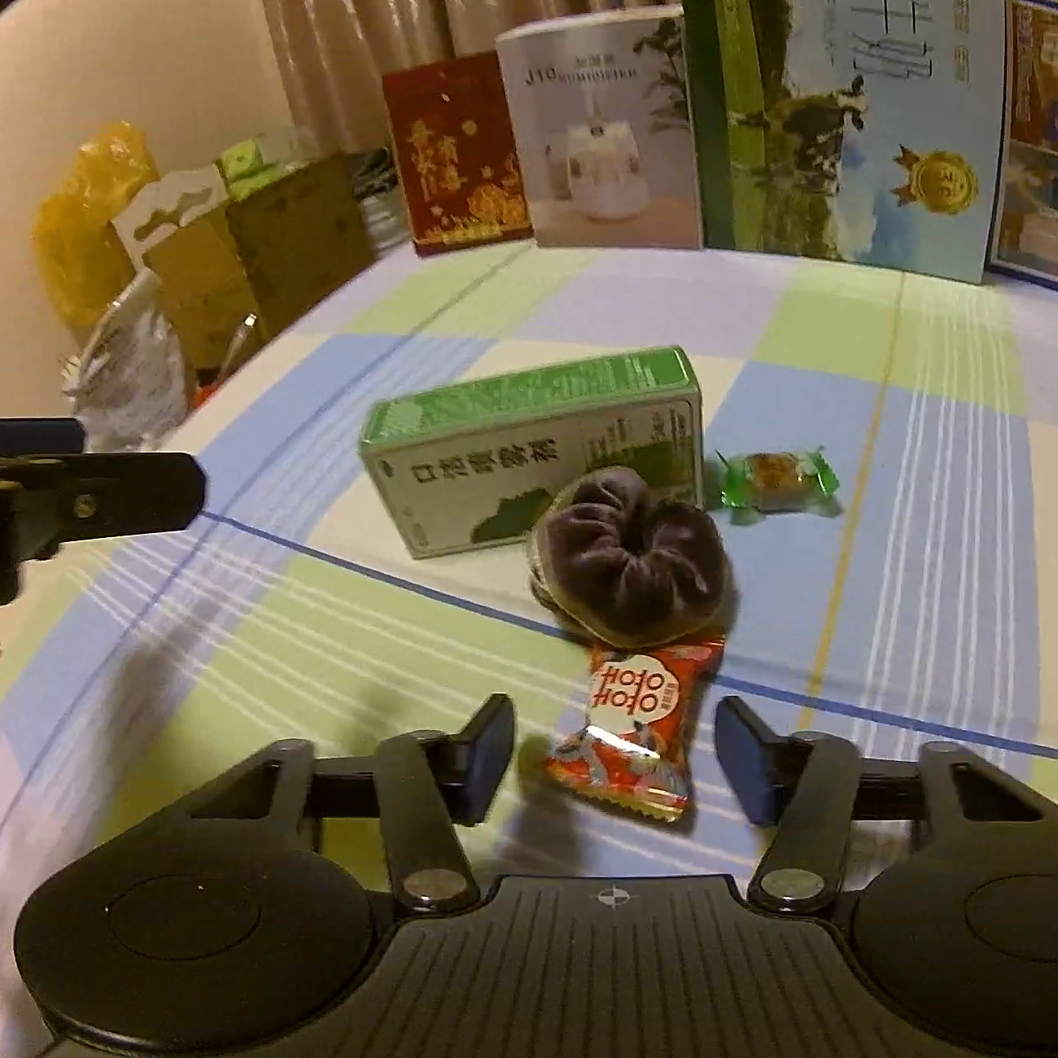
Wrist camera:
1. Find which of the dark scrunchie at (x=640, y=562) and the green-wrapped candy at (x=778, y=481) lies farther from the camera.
green-wrapped candy
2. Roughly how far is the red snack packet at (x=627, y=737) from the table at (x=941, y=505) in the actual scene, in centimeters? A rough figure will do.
15
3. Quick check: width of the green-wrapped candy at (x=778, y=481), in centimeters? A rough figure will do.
2
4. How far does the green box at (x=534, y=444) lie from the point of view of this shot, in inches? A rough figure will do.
8
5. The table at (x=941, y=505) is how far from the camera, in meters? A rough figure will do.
0.21
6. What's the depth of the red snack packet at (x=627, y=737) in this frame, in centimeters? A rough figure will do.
16
